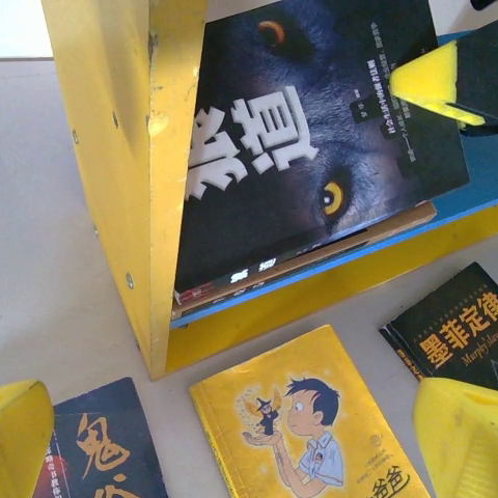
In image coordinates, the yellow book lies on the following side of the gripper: right.
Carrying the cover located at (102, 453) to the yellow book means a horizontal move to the right in the frame.
